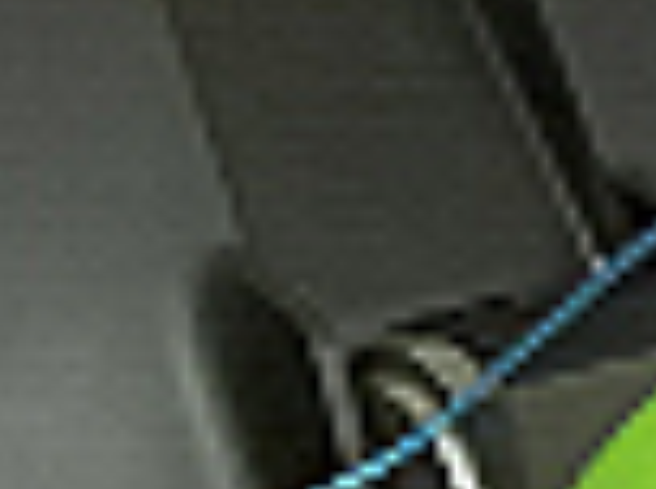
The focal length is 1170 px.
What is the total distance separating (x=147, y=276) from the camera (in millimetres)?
457

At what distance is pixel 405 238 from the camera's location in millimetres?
546

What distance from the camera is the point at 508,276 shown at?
56.1cm

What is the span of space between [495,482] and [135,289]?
163mm

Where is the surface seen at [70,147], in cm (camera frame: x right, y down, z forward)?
(-10.2, -3.8, 46.7)

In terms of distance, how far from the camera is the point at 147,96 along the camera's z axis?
48.7 centimetres

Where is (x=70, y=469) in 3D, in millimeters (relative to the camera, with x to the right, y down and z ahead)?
(-94, 82, 420)

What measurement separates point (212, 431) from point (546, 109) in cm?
25.7

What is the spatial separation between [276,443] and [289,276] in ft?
0.330

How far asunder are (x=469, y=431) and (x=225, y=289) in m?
0.127

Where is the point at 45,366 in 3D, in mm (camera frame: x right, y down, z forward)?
(-105, 46, 432)

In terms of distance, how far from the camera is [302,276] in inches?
20.29

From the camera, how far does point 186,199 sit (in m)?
0.475

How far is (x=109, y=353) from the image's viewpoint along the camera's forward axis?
44.1cm

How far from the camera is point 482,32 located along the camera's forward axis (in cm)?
61.6

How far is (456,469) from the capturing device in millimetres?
381

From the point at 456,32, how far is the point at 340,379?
260 mm
